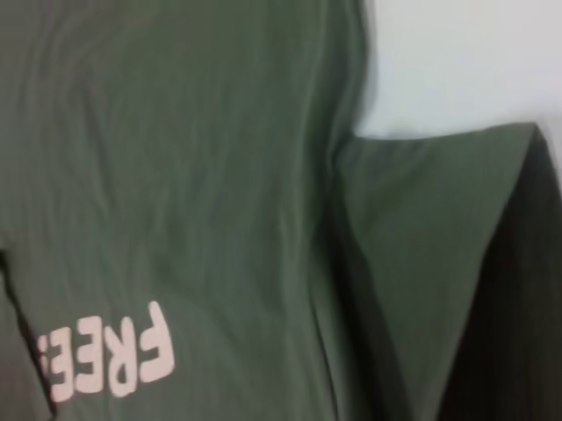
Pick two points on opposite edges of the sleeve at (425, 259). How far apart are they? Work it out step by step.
Physical span ≈ 6.9 cm
Edges: (336, 229), (479, 278)
Apparent span = √((479 - 336)² + (278 - 229)²) = 151 px
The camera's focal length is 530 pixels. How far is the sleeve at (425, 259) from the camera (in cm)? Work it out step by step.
Distance from the camera = focal length × physical span / apparent span = 530 × 6.9 / 151 = 24.2 cm
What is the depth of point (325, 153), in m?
0.26
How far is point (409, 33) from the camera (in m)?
0.25
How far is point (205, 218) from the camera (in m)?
0.33
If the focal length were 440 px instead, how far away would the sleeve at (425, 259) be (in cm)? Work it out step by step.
Distance from the camera = focal length × physical span / apparent span = 440 × 6.9 / 151 = 20.1 cm
